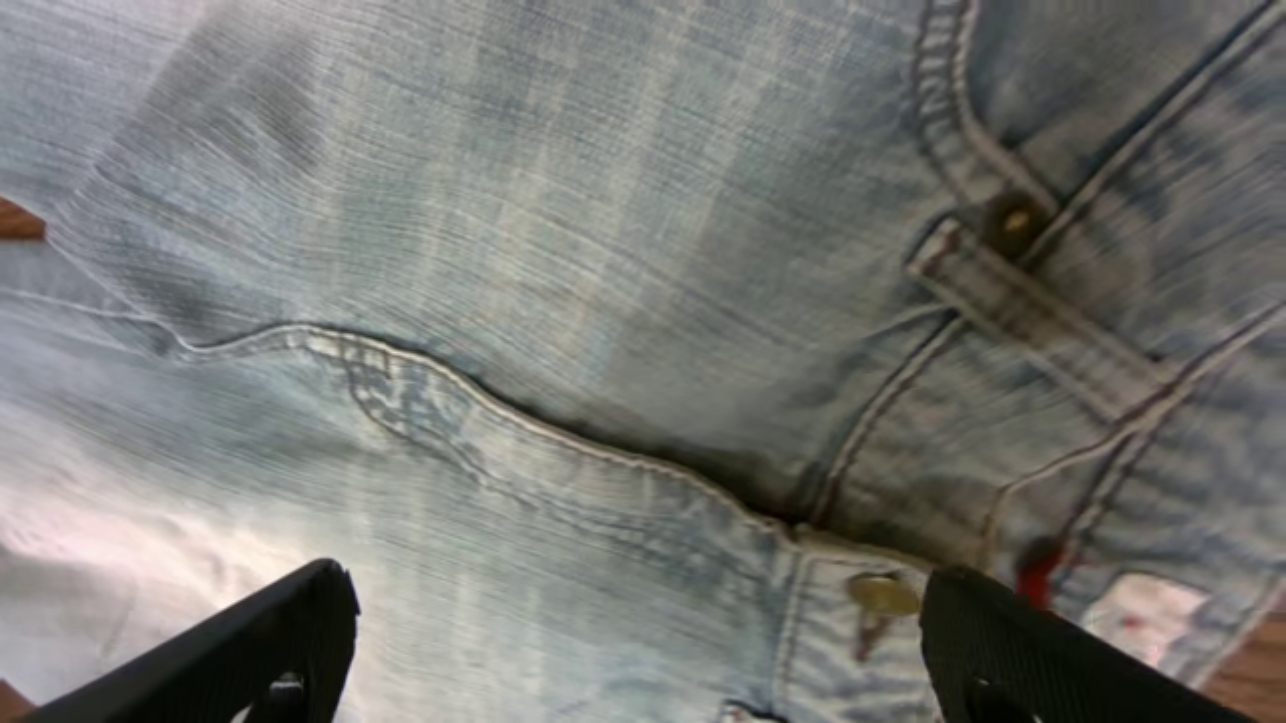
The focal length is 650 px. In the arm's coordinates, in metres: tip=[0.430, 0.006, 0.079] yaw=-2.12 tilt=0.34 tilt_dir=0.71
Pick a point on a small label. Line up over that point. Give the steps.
Small label: pixel (1136, 611)
Where the gripper would land: (742, 393)
Gap right in the image ~ 0.097 m
Gap up in the image ~ -0.042 m
Image right, in the arm's axes = (cos(yaw), sin(yaw)) = (cos(-2.12), sin(-2.12)) = (-0.522, -0.853)
Image up, in the arm's axes = (-sin(yaw), cos(yaw)) = (0.853, -0.522)
Move = gap right * image right + gap up * image up = 0.097 * (-0.522, -0.853) + (-0.042) * (0.853, -0.522) = (-0.086, -0.061) m
Target = tip + move = (0.430, 0.006) + (-0.086, -0.061) = (0.344, -0.055) m
Distance to move = sqrt((-0.086)**2 + (-0.061)**2) = 0.105 m
Already lined up (within 0.02 m)? 0.105 >= 0.02, so no
